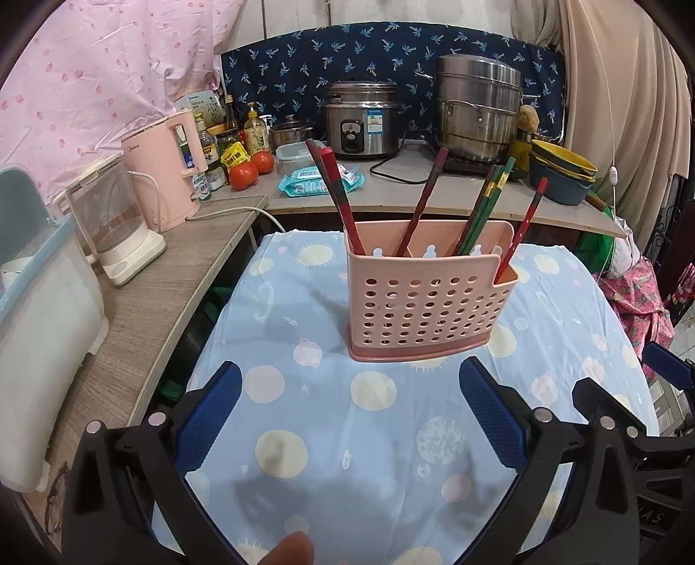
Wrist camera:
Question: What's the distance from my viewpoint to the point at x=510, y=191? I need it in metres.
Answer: Estimated at 0.616 metres.

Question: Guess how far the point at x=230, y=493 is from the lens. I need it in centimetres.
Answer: Maybe 18.2 centimetres.

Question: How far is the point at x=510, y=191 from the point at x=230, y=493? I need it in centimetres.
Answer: approx 85.0 centimetres

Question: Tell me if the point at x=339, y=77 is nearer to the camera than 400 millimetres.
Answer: no

